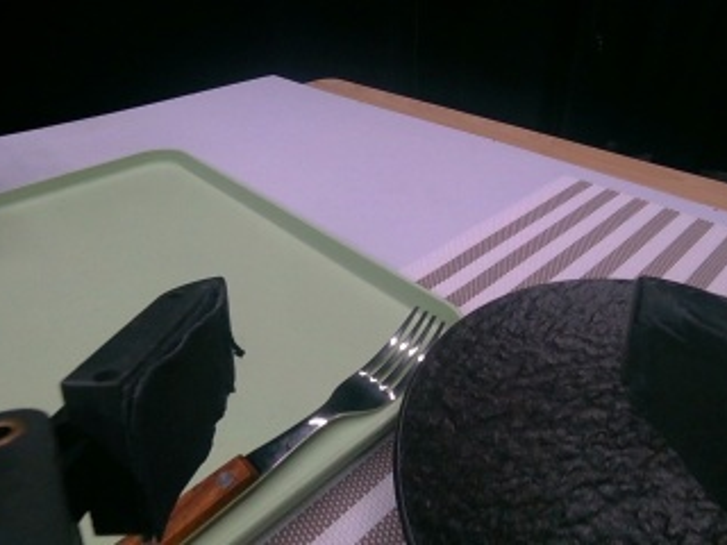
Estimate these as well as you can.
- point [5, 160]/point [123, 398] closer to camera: point [123, 398]
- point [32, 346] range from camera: 26.5 cm
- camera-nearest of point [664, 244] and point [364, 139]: point [664, 244]
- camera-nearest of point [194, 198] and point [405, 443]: point [405, 443]
